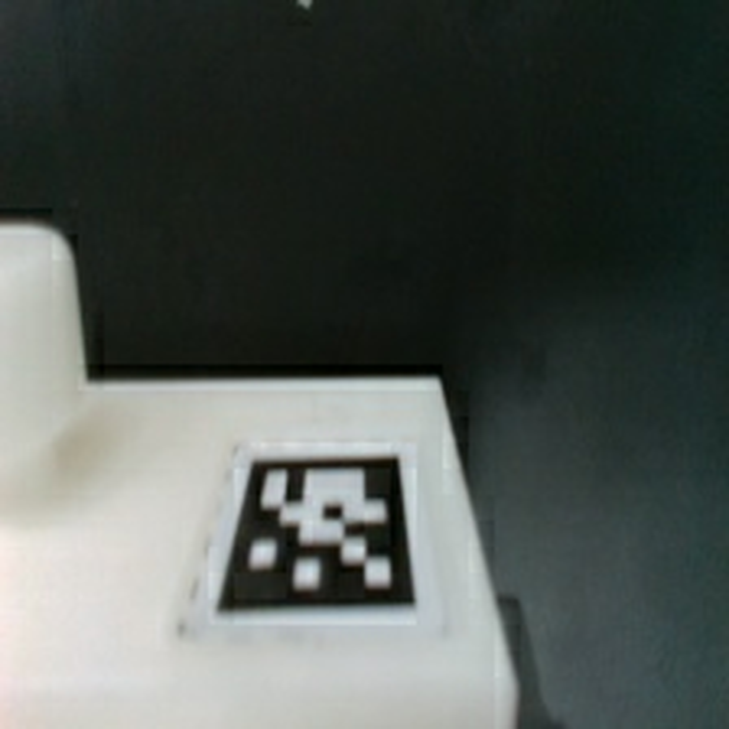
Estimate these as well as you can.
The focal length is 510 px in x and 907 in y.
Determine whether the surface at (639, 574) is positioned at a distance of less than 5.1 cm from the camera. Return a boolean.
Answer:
false
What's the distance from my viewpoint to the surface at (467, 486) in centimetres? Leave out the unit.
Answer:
9.5
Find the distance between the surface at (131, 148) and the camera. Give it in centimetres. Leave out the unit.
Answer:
8.4
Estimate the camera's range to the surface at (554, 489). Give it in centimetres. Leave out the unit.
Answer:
9.6
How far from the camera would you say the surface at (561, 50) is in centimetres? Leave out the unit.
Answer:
8.3
